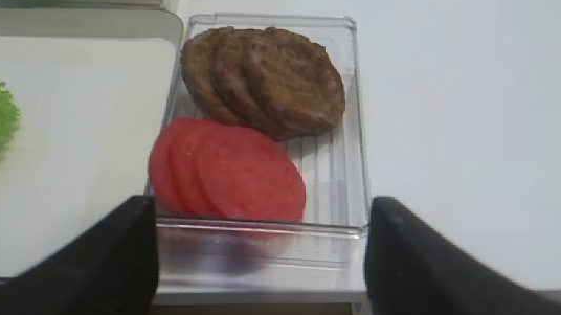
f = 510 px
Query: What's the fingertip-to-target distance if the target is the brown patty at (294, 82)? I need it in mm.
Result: 258 mm
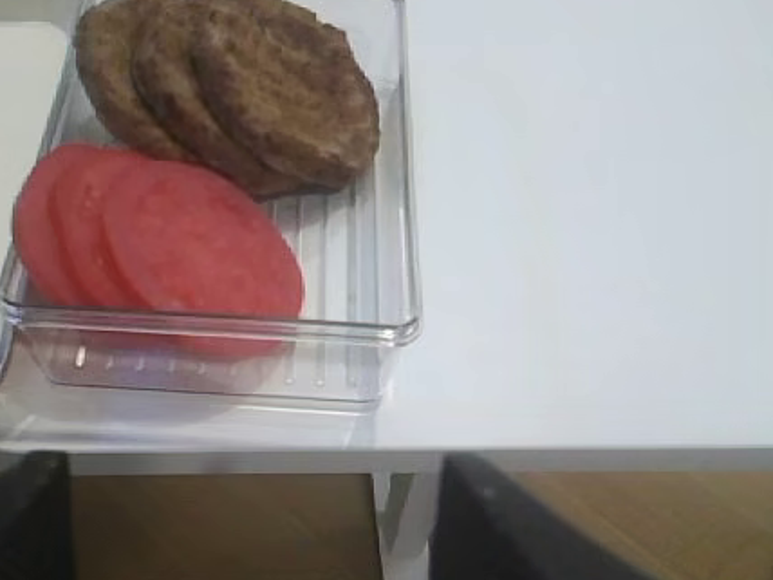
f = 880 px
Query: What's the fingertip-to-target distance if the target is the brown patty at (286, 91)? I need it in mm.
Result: 254 mm
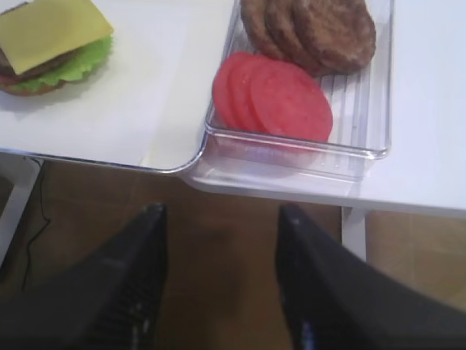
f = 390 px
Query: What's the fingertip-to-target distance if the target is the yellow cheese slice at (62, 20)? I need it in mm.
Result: 313 mm
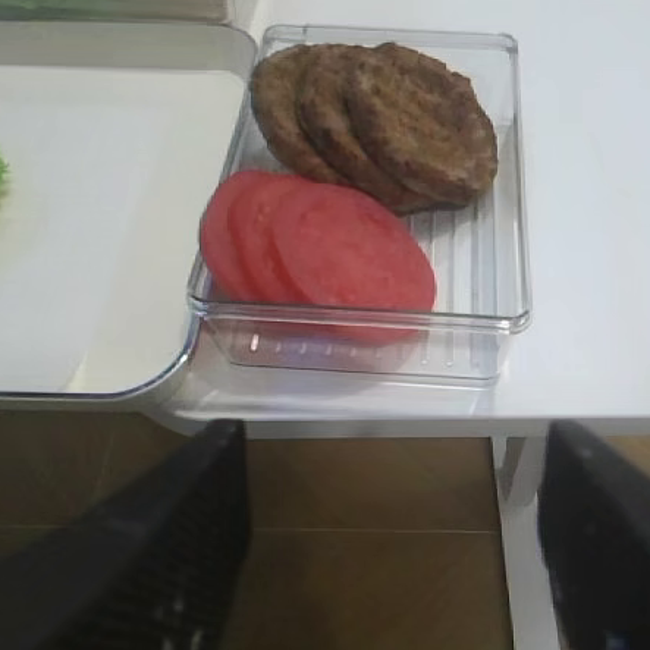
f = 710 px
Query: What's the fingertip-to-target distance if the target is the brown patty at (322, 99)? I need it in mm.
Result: 246 mm
